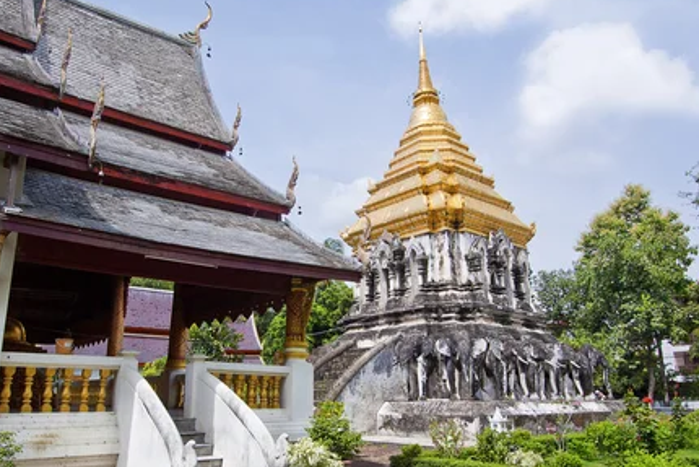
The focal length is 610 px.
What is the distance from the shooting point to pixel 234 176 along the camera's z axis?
33.5 feet

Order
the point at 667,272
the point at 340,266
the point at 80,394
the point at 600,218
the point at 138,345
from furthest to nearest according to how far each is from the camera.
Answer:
the point at 600,218 > the point at 667,272 > the point at 138,345 > the point at 340,266 > the point at 80,394

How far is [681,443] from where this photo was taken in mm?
14582

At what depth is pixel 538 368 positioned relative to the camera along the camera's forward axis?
59.1 feet

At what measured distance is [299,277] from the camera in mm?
8384

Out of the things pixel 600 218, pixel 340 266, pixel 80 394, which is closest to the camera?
pixel 80 394

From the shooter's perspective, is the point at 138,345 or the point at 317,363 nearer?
the point at 317,363

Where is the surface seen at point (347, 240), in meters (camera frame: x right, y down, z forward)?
(-0.11, 0.26, 23.71)

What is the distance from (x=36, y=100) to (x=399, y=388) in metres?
11.9

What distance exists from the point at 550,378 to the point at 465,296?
3.43 m

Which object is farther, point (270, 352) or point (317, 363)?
point (270, 352)

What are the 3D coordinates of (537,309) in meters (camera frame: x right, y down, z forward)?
(6.87, 2.82, 22.54)

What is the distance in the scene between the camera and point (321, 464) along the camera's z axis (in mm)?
5113

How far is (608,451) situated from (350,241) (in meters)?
12.8

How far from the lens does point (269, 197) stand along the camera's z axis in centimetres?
986

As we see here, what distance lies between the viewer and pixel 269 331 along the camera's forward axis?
108 ft

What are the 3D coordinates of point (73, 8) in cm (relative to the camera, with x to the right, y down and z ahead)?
(-539, -439, 1169)

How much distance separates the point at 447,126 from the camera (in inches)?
977

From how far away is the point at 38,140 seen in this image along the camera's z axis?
6.12 meters

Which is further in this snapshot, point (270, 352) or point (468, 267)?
point (270, 352)

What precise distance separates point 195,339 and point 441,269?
33.9 ft

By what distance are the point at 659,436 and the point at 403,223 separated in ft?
36.5

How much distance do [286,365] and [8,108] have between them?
490 cm
